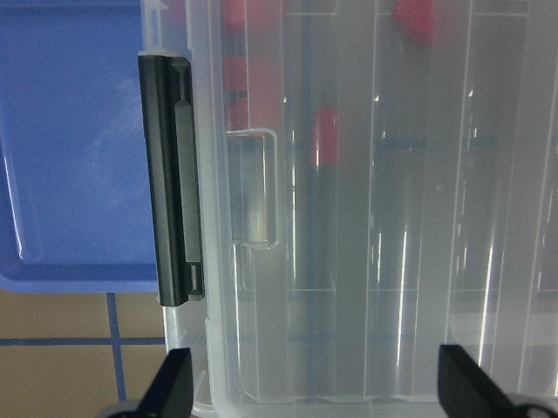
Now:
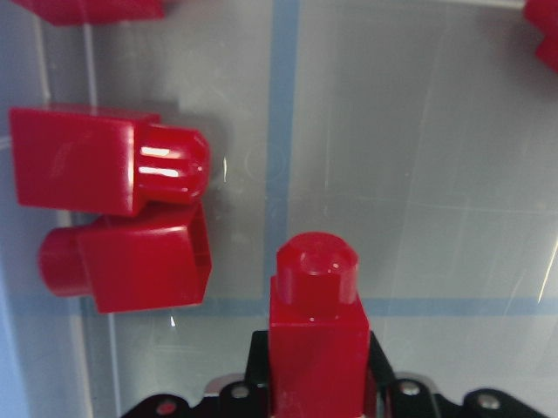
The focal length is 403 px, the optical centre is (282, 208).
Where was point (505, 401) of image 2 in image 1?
on the gripper
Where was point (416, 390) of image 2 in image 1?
on the gripper
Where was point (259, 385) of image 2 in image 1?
on the gripper
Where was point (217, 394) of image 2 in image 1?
on the gripper
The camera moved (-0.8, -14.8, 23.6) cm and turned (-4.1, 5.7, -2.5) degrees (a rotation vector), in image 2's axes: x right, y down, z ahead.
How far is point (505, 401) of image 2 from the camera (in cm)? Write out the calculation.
Same point in image 1: it moves with the camera, so can't triangulate
Depth by eye ≈ 10.4 cm
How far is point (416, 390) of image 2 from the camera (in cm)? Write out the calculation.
Same point in image 1: it moves with the camera, so can't triangulate
Depth by eye ≈ 11.2 cm
